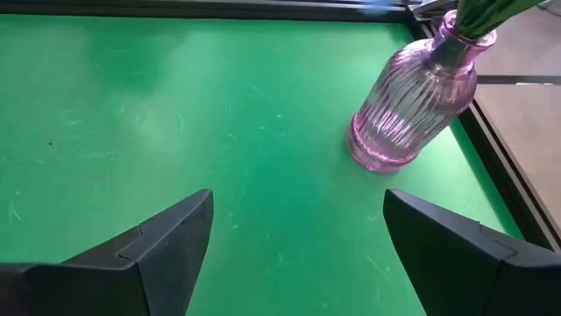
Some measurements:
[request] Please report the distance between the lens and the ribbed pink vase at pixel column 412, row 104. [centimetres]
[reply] 18.7 centimetres, roughly.
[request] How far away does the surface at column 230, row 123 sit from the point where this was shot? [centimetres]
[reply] That's 25.0 centimetres.
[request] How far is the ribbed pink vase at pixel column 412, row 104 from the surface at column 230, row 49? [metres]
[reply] About 0.187 metres apart.
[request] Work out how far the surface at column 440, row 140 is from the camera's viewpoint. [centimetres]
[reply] Maybe 28.6 centimetres.
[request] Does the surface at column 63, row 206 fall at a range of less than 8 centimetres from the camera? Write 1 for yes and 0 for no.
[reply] 0
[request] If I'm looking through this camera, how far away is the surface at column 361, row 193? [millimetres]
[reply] It's 242 millimetres away.
